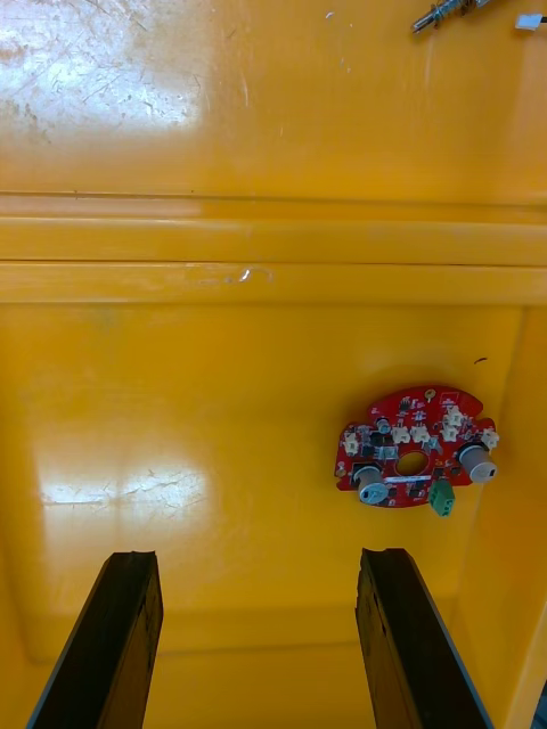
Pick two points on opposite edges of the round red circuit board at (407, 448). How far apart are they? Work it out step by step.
Physical size ≈ 8.4 cm
Edge pixels: (339, 478), (476, 419)
Size in the image = √((476 − 339)² + (478 − 419)²) = 149 px
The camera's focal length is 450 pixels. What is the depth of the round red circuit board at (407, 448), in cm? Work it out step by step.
Depth = focal length × physical size / size in the image = 450 × 8.4 / 149 = 25.4 cm
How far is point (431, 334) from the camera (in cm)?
24.1
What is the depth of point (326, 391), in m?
0.248
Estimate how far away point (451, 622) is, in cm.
32.1
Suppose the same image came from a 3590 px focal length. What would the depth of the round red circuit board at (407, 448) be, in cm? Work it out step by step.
Depth = focal length × physical size / size in the image = 3590 × 8.4 / 149 = 202.4 cm
